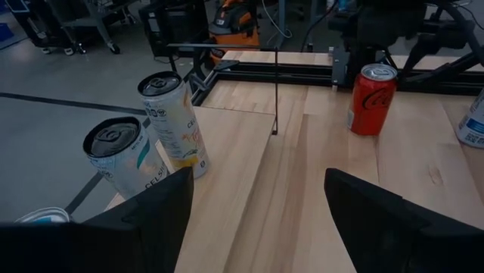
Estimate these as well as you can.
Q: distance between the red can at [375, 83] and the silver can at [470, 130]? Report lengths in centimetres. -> That's roughly 18.7 cm.
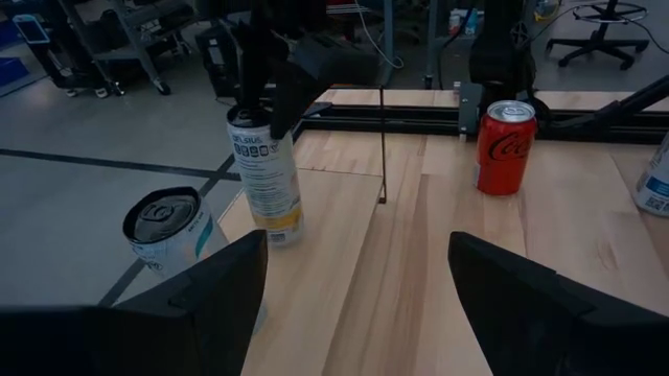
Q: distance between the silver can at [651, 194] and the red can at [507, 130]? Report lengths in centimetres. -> That's roughly 19.6 cm.
